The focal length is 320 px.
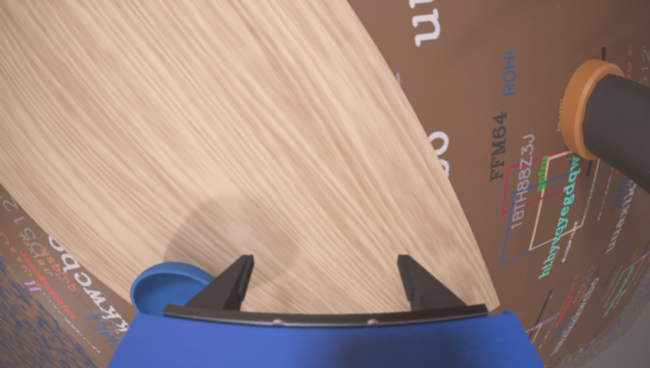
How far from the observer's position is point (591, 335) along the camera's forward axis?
52.1 cm

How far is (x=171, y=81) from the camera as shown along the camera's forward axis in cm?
16.2

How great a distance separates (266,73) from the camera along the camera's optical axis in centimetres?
17.0

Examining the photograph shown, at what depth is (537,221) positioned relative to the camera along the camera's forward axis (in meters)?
0.27

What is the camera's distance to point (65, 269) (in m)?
0.21

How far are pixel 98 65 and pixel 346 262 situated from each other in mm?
224

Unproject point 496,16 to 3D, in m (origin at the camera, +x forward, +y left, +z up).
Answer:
(0.169, -0.113, 0.110)

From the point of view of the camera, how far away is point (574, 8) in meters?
0.17

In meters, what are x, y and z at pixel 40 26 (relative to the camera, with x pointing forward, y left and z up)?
(0.125, 0.179, 0.099)

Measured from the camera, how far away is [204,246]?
0.22m

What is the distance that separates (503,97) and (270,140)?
6.48 inches

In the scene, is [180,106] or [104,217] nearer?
[180,106]

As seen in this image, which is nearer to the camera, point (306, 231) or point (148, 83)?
point (148, 83)

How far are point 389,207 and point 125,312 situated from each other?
10.20 inches

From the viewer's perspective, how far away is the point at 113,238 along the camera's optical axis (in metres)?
0.20

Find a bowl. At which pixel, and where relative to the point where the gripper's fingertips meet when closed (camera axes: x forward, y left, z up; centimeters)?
[167, 286], offset (6.9, 12.8, -4.4)

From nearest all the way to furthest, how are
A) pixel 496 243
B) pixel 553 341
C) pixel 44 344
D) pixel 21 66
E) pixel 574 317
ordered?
pixel 21 66 < pixel 496 243 < pixel 574 317 < pixel 553 341 < pixel 44 344

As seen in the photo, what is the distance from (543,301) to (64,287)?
22.51 inches
